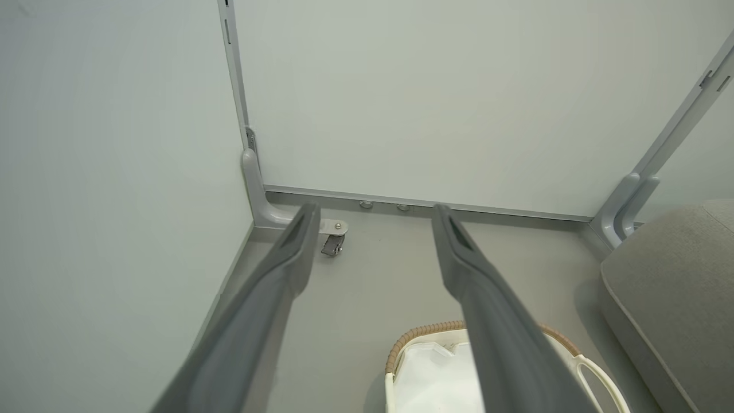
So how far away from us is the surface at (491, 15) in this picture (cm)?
48.4 centimeters.
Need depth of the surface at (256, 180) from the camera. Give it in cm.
55.2 centimeters.
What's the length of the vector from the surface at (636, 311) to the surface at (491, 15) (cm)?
59.1 centimeters.
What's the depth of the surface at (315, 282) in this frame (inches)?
23.9 inches.
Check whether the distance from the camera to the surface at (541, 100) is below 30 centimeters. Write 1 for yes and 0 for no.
0
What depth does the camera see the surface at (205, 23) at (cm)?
35.1 centimeters.
